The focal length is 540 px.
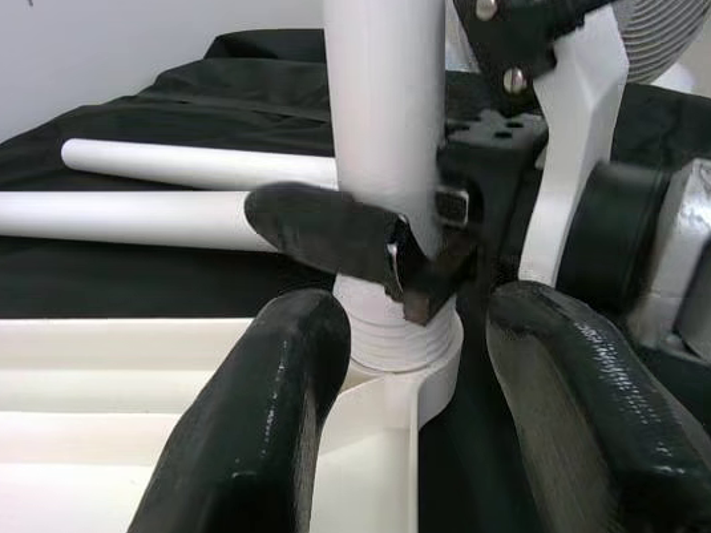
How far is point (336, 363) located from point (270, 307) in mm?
15

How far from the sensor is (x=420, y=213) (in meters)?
0.169

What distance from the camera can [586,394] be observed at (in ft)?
0.207

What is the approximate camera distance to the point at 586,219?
156 mm

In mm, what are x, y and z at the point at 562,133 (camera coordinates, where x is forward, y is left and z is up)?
(149, -58, 37)

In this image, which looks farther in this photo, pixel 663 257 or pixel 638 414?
pixel 663 257

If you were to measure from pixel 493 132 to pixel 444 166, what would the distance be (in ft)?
0.063

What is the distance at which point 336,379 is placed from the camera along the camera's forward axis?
0.302ft

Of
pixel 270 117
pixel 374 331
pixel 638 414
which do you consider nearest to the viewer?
pixel 638 414

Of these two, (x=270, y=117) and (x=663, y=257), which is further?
(x=270, y=117)

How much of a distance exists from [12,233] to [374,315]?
0.935 feet

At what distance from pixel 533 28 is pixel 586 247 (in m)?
0.063

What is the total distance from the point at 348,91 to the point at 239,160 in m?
0.246

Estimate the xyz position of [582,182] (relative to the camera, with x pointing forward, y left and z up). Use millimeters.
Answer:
(156, -67, 25)

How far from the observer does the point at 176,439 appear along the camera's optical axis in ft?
0.209

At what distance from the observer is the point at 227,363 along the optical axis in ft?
0.236

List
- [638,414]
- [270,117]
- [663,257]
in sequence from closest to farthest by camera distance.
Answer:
[638,414] → [663,257] → [270,117]

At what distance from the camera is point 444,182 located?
16.8cm

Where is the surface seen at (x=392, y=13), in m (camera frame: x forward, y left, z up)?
(0.143, -0.010, 0.067)

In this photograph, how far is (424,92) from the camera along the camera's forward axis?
153mm

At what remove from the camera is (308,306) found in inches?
3.45

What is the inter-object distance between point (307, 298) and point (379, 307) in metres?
0.095

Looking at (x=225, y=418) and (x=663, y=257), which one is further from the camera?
(x=663, y=257)
